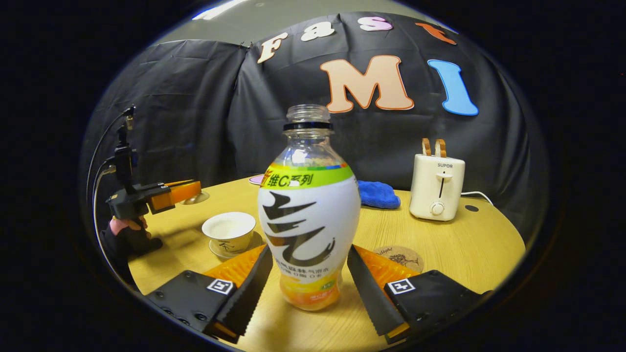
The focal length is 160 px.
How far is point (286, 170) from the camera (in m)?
0.08
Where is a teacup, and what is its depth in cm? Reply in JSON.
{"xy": [229, 228], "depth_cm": 22.2}
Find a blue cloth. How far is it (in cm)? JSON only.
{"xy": [379, 197], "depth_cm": 41.8}
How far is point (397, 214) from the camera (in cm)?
37.3
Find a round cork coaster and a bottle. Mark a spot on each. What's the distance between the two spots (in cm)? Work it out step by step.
Round cork coaster: at (401, 254), depth ≈ 20.7 cm
Bottle: at (309, 198), depth ≈ 7.6 cm
Difference in the image plane ≈ 20.1 cm
Depth difference = 20.7 − 7.6 = 13.1 cm
Straight-line distance = √(difference in the image plane² + depth difference²) = √(20.1² + 13.1²) = 24.0 cm
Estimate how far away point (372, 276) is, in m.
0.08
